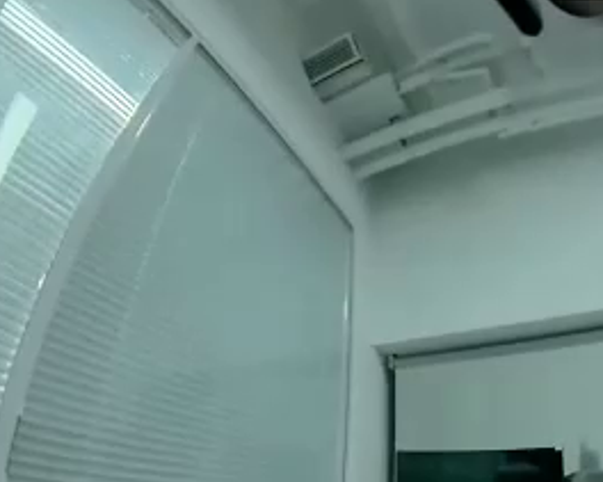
| farther target (the spot at <243, 147>, the spot at <129, 270>) | the spot at <243, 147> |
| sensor-to-spot at <172, 476> distance | 58.4 centimeters |
| camera range to the spot at <106, 288> | 63.2 centimeters |
